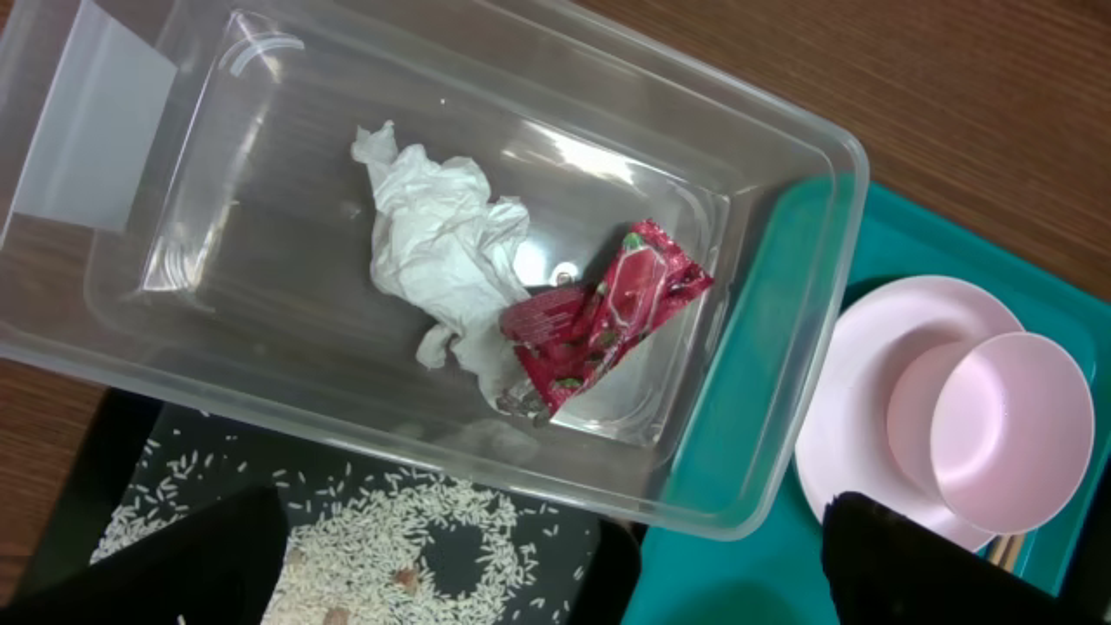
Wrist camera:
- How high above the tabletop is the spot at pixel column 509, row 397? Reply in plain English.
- The spot at pixel column 509, row 397 is 2.4 cm above the tabletop.
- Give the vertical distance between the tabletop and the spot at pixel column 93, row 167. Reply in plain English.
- Measured up from the tabletop, the spot at pixel column 93, row 167 is at 5.6 cm.
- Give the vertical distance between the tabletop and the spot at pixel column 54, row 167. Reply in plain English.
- Measured up from the tabletop, the spot at pixel column 54, row 167 is at 7.4 cm.
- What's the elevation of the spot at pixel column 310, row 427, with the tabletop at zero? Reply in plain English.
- Relative to the tabletop, the height of the spot at pixel column 310, row 427 is 10.2 cm.
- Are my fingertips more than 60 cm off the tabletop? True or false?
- false
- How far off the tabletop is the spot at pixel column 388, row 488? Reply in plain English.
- Relative to the tabletop, the height of the spot at pixel column 388, row 488 is 0.0 cm.
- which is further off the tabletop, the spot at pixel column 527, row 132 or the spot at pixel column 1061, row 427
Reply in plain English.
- The one that's higher is the spot at pixel column 1061, row 427.
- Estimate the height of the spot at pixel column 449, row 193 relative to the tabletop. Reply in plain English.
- Measured up from the tabletop, the spot at pixel column 449, row 193 is at 4.6 cm.
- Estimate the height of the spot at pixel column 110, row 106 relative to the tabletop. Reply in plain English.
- The spot at pixel column 110, row 106 is 5.9 cm above the tabletop.
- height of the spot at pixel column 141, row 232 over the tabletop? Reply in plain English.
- The spot at pixel column 141, row 232 is 1.8 cm above the tabletop.
